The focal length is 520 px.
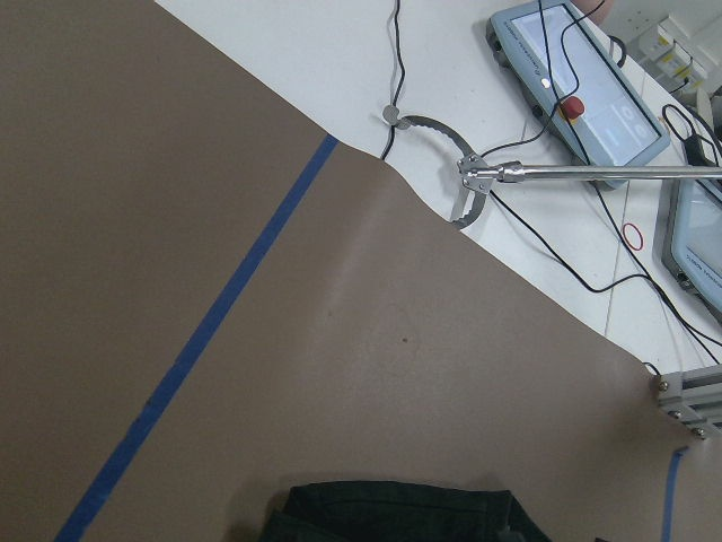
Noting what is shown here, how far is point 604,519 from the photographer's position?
0.401 m

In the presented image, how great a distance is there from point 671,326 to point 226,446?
0.649 m

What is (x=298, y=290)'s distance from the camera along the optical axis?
0.349m

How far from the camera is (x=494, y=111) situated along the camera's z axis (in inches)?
27.46

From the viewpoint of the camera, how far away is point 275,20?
572 millimetres

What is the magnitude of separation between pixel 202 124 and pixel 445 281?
0.211 m

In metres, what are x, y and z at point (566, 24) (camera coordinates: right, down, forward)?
(0.318, -0.386, 0.810)

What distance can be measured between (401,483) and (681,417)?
296mm

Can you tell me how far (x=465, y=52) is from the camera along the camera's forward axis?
0.716 meters

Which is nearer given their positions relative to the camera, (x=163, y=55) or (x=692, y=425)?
(x=163, y=55)

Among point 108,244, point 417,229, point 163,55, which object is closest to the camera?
point 108,244

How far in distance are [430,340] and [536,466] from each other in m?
0.124

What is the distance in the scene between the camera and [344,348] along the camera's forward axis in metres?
0.350

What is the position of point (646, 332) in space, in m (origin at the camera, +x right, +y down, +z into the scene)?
(0.370, 0.076, 0.680)

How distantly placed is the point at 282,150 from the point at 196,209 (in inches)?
3.25

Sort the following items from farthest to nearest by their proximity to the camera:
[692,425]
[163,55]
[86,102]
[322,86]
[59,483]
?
[322,86]
[692,425]
[163,55]
[86,102]
[59,483]

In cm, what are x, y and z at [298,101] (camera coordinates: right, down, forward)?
(-6.6, -18.0, 54.7)

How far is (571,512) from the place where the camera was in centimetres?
39.0

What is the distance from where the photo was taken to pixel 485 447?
37.5cm

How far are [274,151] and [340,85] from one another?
242mm

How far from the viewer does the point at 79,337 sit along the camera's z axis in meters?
0.278

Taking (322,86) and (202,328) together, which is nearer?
(202,328)

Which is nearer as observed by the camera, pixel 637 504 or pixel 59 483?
pixel 59 483
